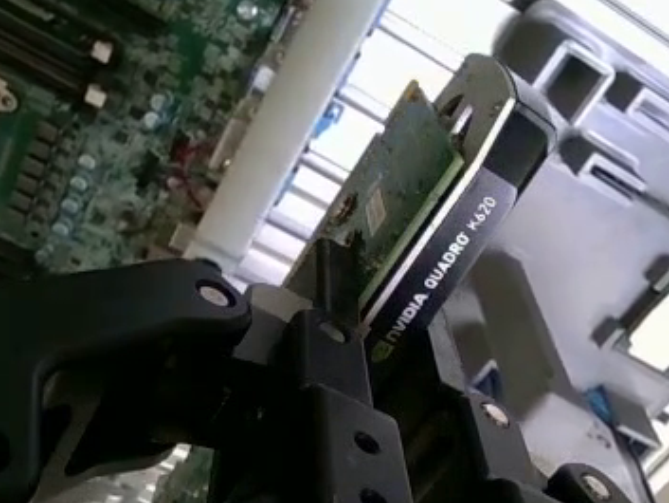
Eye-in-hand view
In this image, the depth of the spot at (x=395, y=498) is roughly 3.2 in.
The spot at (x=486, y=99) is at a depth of 5.2 in.
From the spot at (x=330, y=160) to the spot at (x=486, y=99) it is 10.6 in.
